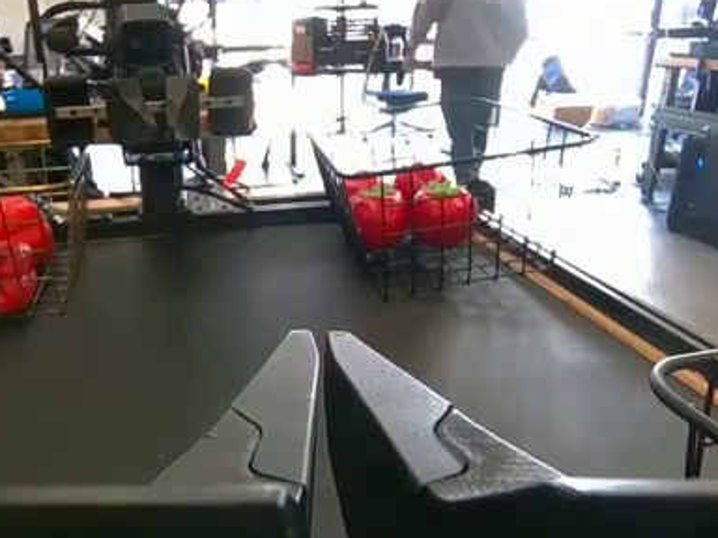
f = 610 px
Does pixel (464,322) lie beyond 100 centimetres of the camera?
No

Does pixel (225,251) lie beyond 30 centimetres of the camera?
Yes

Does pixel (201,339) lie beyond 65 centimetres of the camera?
No

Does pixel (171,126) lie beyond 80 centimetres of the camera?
No

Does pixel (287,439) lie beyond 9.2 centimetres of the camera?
No

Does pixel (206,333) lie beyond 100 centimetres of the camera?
No

